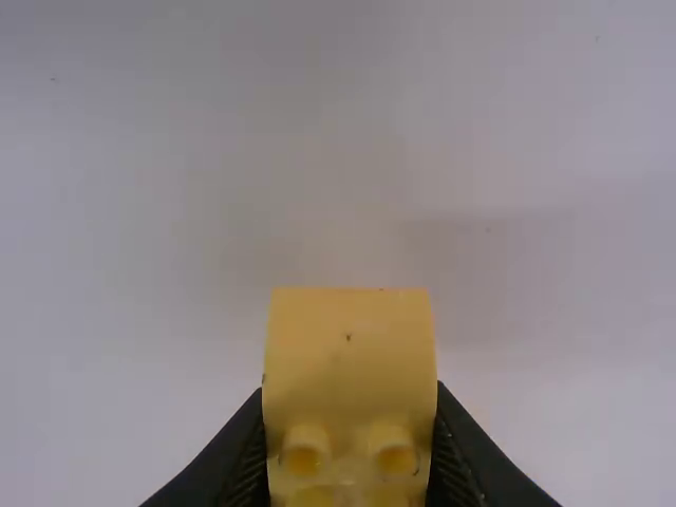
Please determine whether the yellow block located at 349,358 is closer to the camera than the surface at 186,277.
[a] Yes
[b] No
[a]
